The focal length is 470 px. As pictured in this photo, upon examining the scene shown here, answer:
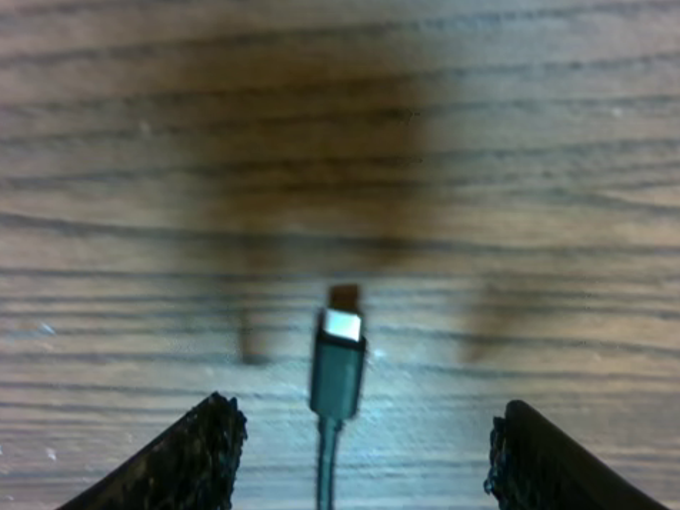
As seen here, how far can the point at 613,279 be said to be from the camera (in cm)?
10.2

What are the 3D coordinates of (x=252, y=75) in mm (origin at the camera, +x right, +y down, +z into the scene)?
(-16, -34, 89)

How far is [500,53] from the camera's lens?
86 mm

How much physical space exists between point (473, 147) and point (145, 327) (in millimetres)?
83

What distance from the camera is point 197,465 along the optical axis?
0.07 meters

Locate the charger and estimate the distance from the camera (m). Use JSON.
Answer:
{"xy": [329, 462], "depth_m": 0.121}

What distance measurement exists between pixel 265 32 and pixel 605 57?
65 millimetres

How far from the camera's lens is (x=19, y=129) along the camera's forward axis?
0.09m

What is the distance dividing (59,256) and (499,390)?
10.6 cm

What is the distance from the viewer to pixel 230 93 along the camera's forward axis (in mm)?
90

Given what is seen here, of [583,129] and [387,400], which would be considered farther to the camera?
[387,400]

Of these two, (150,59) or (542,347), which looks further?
(542,347)

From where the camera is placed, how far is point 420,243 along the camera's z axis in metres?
0.10

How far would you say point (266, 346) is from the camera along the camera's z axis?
110 millimetres

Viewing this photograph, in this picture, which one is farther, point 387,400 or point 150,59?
point 387,400

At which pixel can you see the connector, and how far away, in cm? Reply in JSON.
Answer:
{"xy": [339, 366], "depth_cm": 10.6}

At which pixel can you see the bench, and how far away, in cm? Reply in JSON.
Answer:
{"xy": [637, 169], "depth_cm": 9.3}

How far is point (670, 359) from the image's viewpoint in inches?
4.30

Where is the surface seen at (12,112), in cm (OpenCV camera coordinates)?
(-6.2, -2.7, 9.3)

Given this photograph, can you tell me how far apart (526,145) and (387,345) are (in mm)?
54
